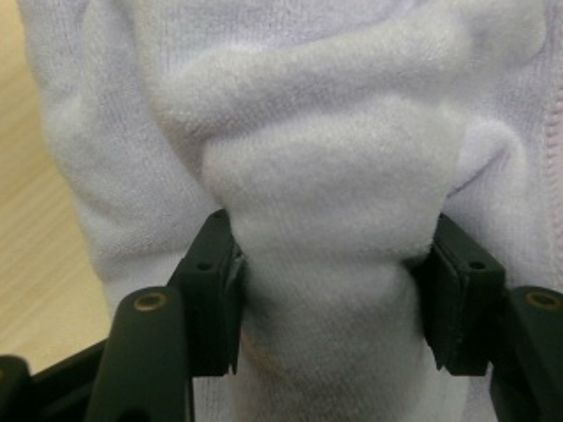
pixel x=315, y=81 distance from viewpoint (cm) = 6.9
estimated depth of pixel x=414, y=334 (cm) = 8.4
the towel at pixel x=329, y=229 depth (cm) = 7.5
